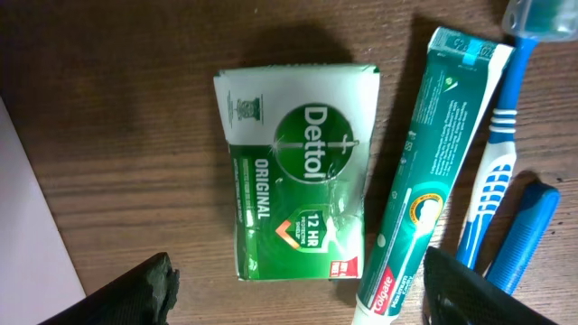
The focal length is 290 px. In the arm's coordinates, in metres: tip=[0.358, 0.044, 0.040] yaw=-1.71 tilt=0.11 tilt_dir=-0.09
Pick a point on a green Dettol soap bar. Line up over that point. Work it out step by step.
Green Dettol soap bar: at (298, 195)
Going straight down, the gripper lands at: (286, 236)
Offset right in the image ≈ 0.004 m
Offset up in the image ≈ 0.018 m
Image right, in the arm's axes = (cos(yaw), sin(yaw)) = (cos(-1.71), sin(-1.71)) = (-0.139, -0.990)
Image up, in the arm's axes = (-sin(yaw), cos(yaw)) = (0.990, -0.139)
Move = offset right * image right + offset up * image up = 0.004 * (-0.139, -0.990) + 0.018 * (0.990, -0.139) = (0.017, -0.006) m
New position = tip + move = (0.358, 0.044) + (0.017, -0.006) = (0.375, 0.038) m
Distance to move = sqrt(0.017^2 + (-0.006)^2) = 0.018 m
Lined up before the move (within 0.02 m)? 0.018 < 0.02, so yes
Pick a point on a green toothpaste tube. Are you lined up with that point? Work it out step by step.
Green toothpaste tube: at (433, 171)
Going straight down, the gripper lands at: (286, 236)
Offset right in the image ≈ 0.059 m
Offset up in the image ≈ 0.022 m
Image right, in the arm's axes = (cos(yaw), sin(yaw)) = (cos(-1.71), sin(-1.71)) = (-0.139, -0.990)
Image up, in the arm's axes = (-sin(yaw), cos(yaw)) = (0.990, -0.139)
Move = offset right * image right + offset up * image up = 0.059 * (-0.139, -0.990) + 0.022 * (0.990, -0.139) = (0.014, -0.061) m
New position = tip + move = (0.358, 0.044) + (0.014, -0.061) = (0.372, -0.017) m
Distance to move = sqrt(0.014^2 + (-0.061)^2) = 0.063 m
Lined up (within 0.02 m)? 0.063 >= 0.02, so no
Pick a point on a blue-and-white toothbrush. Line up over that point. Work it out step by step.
Blue-and-white toothbrush: at (501, 154)
Going straight down, the gripper lands at: (286, 236)
Offset right in the image ≈ 0.087 m
Offset up in the image ≈ 0.029 m
Image right, in the arm's axes = (cos(yaw), sin(yaw)) = (cos(-1.71), sin(-1.71)) = (-0.139, -0.990)
Image up, in the arm's axes = (-sin(yaw), cos(yaw)) = (0.990, -0.139)
Move = offset right * image right + offset up * image up = 0.087 * (-0.139, -0.990) + 0.029 * (0.990, -0.139) = (0.017, -0.090) m
New position = tip + move = (0.358, 0.044) + (0.017, -0.090) = (0.375, -0.046) m
Distance to move = sqrt(0.017^2 + (-0.090)^2) = 0.092 m
Lined up before the move (within 0.02 m)? 0.092 >= 0.02, so no
